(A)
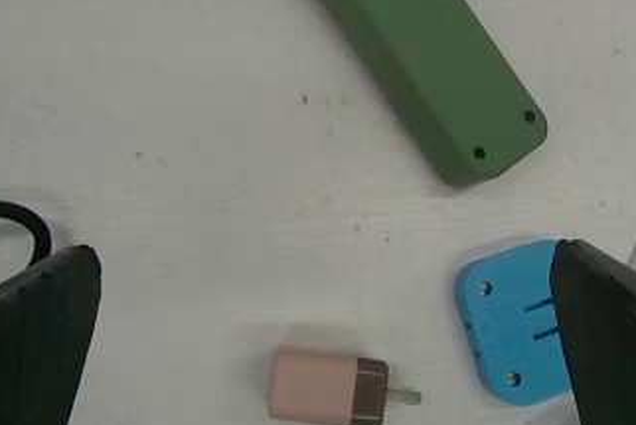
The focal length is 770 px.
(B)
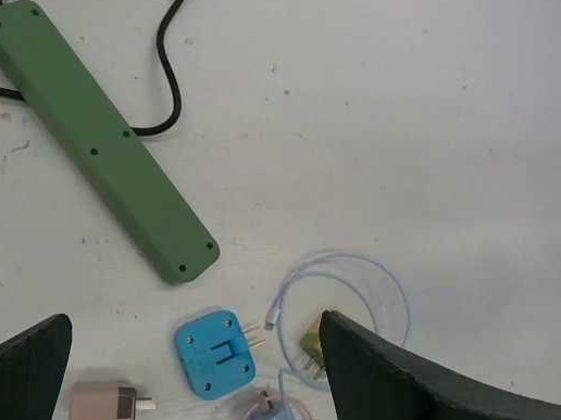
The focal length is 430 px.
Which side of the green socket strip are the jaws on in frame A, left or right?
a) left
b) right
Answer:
a) left
